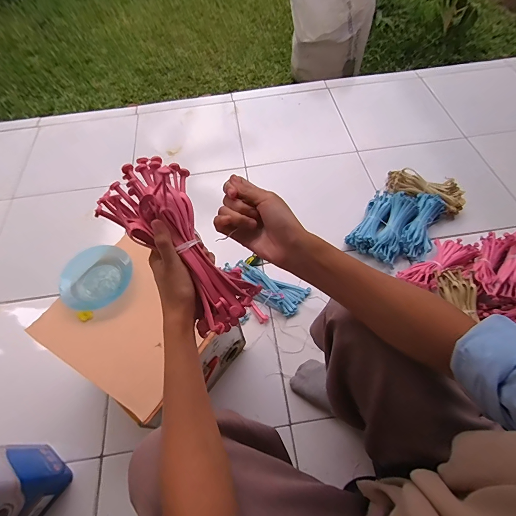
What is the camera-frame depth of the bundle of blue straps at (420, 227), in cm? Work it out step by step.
Edges: (434, 194), (410, 261)
Real size across the view: about 19.9 cm
Size in the image = sqrt((434 - 410)^2 + (261 - 194)^2) = 71 px
Focal length: about 310 px
Distance from the camera = focal length * real size / size in the image = 310 * 19.9 / 71 = 86.9 cm
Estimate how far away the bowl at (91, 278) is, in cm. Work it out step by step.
Edges: (60, 278), (131, 278)
Real size across the view: about 13.1 cm
Size in the image = 131 - 60 = 71 px
Distance from the camera = focal length * real size / size in the image = 310 * 13.1 / 71 = 57.2 cm
